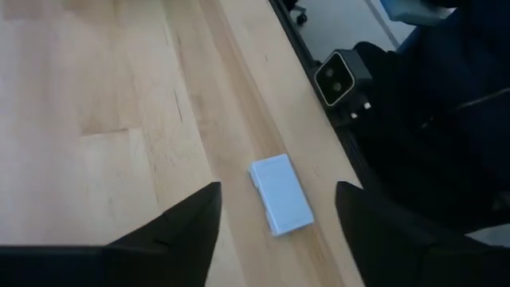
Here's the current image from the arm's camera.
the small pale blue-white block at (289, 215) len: 6 centimeters
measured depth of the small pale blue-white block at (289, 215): 20 centimeters
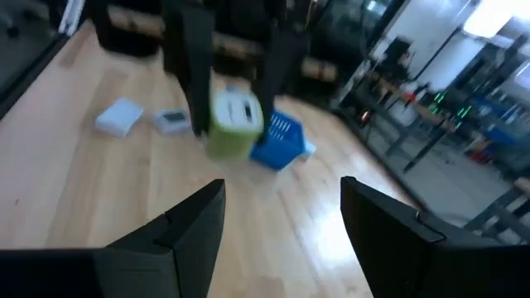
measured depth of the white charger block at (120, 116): 33 centimeters
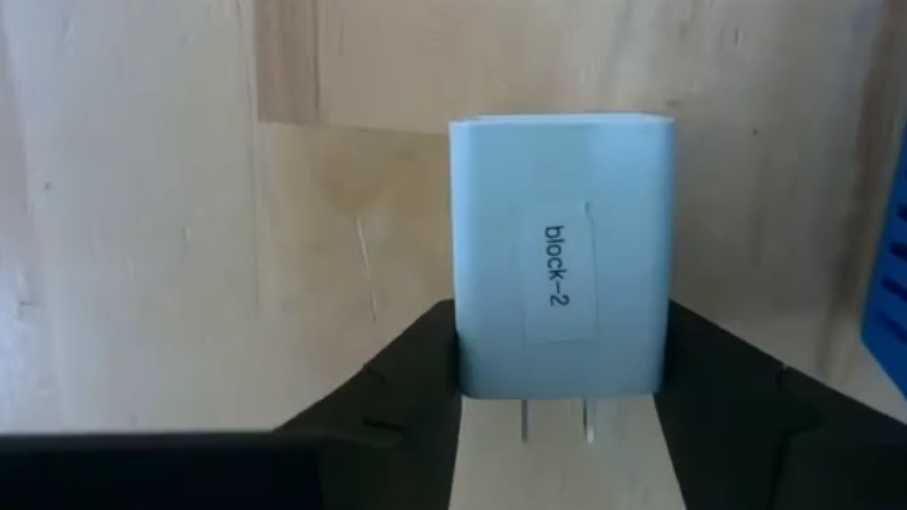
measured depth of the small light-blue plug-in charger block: 8 centimeters
